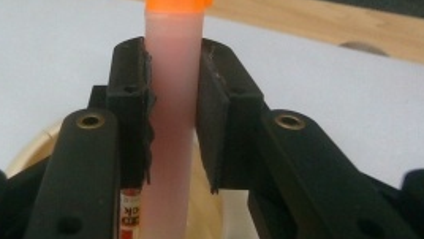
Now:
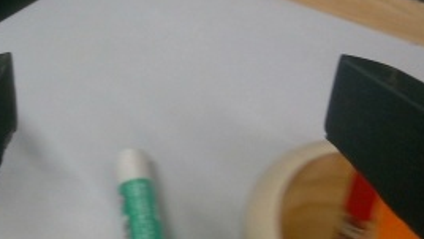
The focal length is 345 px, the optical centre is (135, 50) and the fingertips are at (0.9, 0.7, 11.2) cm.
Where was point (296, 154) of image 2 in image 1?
[43, 134]
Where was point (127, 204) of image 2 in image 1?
out of view
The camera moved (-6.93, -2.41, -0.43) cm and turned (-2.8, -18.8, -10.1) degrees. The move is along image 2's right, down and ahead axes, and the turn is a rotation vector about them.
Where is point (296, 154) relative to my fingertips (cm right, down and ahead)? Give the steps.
Match in image 1: (43, 134)
Lens distortion: small
Without the rotation = (43, 134) rotated by (2.8, 18.8, 10.1) degrees = (147, 107)
Disparity in x = 147 - 296 = -149 px
Pixels from centre = 147 - 135 = 12 px
Depth = (focal length * move right - pixels from centre * move ahead) / disparity = (345 * (-6.93) - 12 * (-0.43)) / (-149) = (-2390.85 - (-5.16)) / (-149) = -2385.69 / (-149) = 16.0 cm
Right of the camera = (x - centre x) * depth / focal length = (296 - 135) * 16.0 / 345 = 7.5 cm
Down from the camera = (y - centre y) * depth / focal length = (154 - 50) * 16.0 / 345 = 4.8 cm
From the fingertips = (right, down, depth) - fingertips = (7.5, 4.8, 16.0) - (0.9, 0.7, 11.2) = (6.6, 4.1, 4.8) cm
Between the fingers? no
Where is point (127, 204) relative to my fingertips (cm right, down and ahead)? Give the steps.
Match in image 1: out of view, so can't triangulate
Depth by eye ≈ 23.3 cm
Right of the camera = (x - centre x) * depth / focal length = (127 - 135) * 23.3 / 345 = -0.5 cm
Down from the camera = (y - centre y) * depth / focal length = (204 - 50) * 23.3 / 345 = 10.4 cm
From the fingertips = (right, down, depth) - fingertips = (-0.5, 10.4, 23.3) - (0.9, 0.7, 11.2) = (-1.4, 9.7, 12.1) cm
Between the fingers? no
